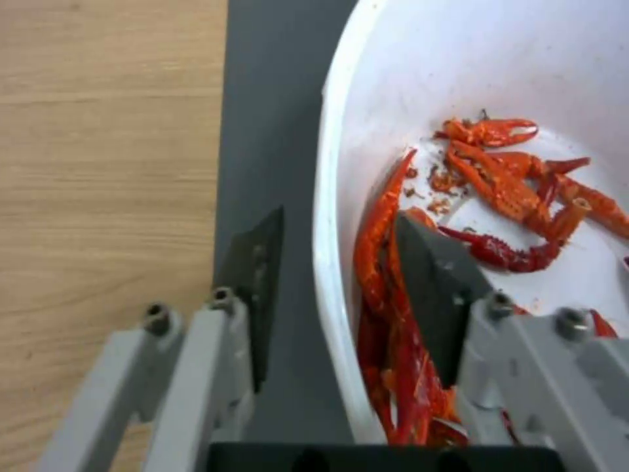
Is it the spot at pixel (226, 50) or the spot at pixel (460, 29) that's closer to the camera? Answer in a sentence.
That would be the spot at pixel (460, 29).
Tell me the distance between the camera and the spot at pixel (81, 118). Tell me briefly.
Around 9 in.
I'm checking: the spot at pixel (590, 166) further than 10 in from the camera? (Y/N)
N.
The spot at pixel (143, 40) is how far from the camera? Answer in a sentence.
The camera is 10 in from the spot at pixel (143, 40).
